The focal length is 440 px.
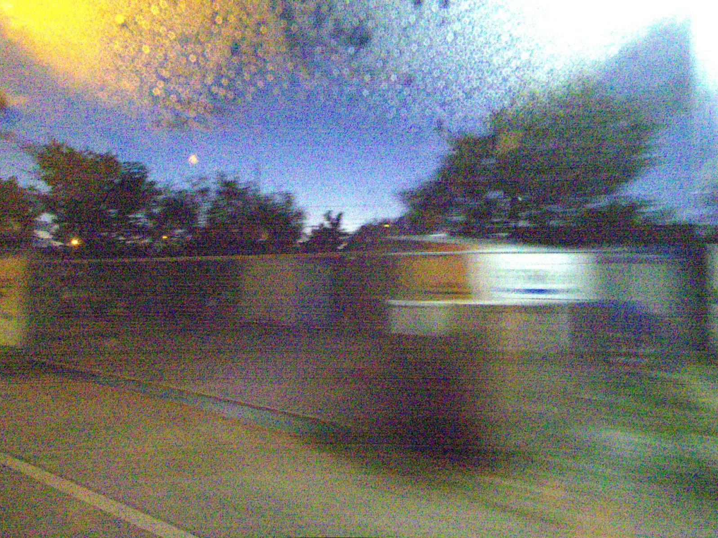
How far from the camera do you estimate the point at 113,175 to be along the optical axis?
25.9 meters

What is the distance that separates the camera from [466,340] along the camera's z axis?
14.8 feet

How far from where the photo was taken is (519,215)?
49.5 feet

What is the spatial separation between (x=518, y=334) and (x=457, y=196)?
1276cm

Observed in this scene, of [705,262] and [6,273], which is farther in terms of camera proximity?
[705,262]

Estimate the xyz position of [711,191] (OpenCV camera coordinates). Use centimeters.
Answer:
(462, -98, 613)

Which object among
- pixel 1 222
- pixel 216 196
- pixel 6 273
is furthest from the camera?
pixel 1 222

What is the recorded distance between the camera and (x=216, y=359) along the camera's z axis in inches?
349

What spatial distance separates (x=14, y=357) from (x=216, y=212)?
17708 millimetres

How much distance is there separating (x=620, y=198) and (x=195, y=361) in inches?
486

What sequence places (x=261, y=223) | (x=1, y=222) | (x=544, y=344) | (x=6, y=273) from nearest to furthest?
(x=544, y=344) → (x=6, y=273) → (x=261, y=223) → (x=1, y=222)

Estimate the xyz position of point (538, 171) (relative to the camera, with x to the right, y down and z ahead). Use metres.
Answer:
(5.59, -2.91, 14.21)

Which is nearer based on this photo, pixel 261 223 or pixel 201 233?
pixel 261 223

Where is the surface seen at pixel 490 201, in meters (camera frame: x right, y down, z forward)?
(5.11, -2.53, 17.60)

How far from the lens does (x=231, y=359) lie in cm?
902

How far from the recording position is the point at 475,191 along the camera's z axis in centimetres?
1659

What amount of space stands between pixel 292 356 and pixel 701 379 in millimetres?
7187

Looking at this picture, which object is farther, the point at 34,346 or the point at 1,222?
the point at 1,222

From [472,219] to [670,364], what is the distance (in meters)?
9.33

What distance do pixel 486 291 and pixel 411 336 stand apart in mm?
1672

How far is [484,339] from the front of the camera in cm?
388

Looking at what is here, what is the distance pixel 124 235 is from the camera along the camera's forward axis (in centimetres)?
2665

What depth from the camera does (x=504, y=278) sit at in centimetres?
583
